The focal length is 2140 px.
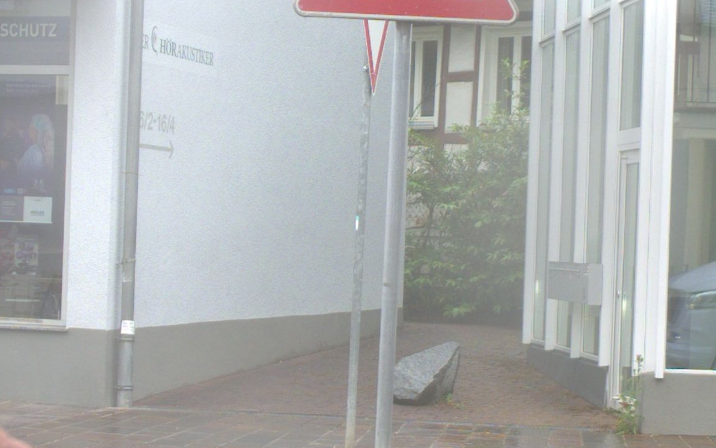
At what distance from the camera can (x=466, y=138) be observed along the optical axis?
2927 cm

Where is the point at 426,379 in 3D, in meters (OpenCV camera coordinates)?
(0.56, 1.27, 17.55)

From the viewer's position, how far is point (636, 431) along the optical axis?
53.0ft

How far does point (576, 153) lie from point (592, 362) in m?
2.18

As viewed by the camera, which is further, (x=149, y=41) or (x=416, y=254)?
(x=416, y=254)

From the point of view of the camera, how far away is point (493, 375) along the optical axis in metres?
19.9

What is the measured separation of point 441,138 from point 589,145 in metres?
6.90

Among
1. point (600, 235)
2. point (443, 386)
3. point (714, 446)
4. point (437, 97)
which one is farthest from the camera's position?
point (437, 97)

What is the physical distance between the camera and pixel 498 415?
1704 centimetres

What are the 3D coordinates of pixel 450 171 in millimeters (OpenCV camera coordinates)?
(1151, -653, 26733)

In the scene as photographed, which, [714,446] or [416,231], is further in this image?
[416,231]

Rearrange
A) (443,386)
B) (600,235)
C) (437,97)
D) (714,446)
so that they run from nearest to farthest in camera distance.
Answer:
(714,446)
(443,386)
(600,235)
(437,97)

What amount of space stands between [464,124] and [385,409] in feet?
40.7

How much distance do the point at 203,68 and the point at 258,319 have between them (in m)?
2.66

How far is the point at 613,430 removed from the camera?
644 inches

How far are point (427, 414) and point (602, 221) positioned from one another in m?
2.68

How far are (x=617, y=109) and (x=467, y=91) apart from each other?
10633mm

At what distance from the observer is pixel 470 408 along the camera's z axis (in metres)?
17.6

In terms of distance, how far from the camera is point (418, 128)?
80.7 ft

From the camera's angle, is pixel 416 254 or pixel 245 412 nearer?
pixel 245 412

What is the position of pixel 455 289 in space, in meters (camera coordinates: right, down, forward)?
(1.26, 0.84, 27.69)

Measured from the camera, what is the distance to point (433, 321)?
86.8 ft

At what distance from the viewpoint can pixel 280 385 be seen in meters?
18.7
